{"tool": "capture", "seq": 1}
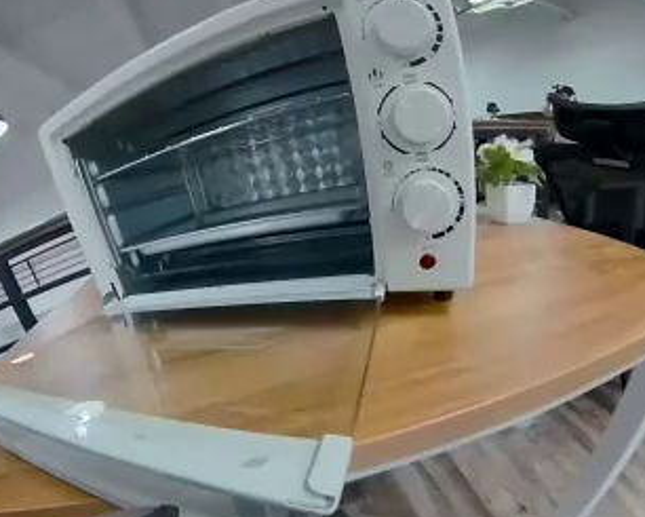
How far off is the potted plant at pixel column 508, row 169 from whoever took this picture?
roughly 21.8 inches

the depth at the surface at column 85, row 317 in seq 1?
roughly 17.3 inches

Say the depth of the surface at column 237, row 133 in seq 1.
roughly 12.5 inches

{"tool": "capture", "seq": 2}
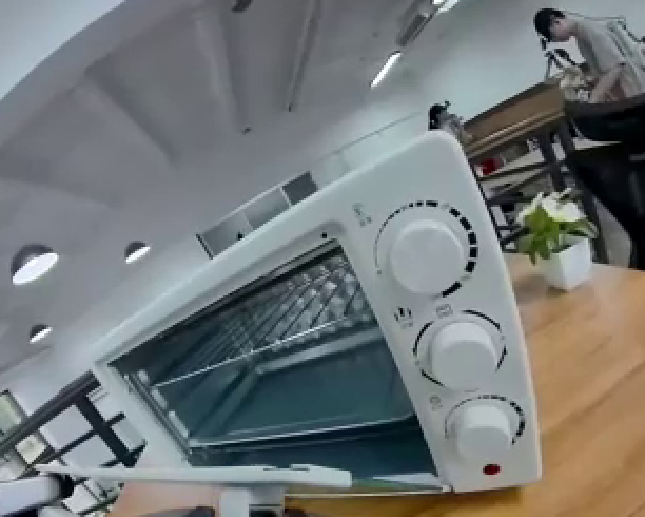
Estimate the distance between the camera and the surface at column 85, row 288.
roughly 195.7 inches

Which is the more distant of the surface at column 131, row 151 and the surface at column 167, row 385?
the surface at column 131, row 151

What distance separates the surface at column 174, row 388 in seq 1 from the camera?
roughly 8.4 inches

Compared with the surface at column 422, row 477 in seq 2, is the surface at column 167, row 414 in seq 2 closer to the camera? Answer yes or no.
no

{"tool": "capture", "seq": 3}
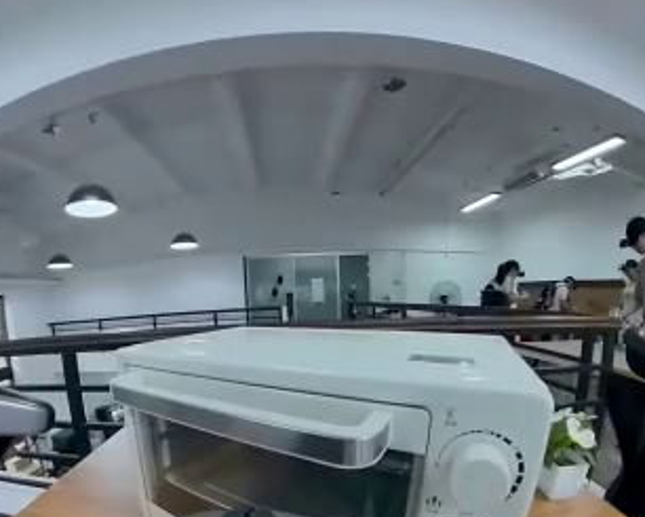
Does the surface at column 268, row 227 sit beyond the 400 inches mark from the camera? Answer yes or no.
no

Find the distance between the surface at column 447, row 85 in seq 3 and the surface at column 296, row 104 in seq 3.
roughly 65.8 inches

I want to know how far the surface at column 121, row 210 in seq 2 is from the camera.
roughly 200.3 inches

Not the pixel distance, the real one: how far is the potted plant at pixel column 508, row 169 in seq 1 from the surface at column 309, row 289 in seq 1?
roughly 18.3 inches

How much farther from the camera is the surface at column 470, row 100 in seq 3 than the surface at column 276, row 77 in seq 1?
133.0 inches

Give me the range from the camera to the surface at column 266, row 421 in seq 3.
roughly 7.2 inches

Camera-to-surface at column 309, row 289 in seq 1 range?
roughly 11.8 inches

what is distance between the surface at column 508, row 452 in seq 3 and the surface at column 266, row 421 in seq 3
roughly 6.1 inches

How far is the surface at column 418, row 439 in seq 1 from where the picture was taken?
roughly 6.3 inches

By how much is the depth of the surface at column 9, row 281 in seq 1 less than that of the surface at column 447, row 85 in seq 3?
100.1 inches

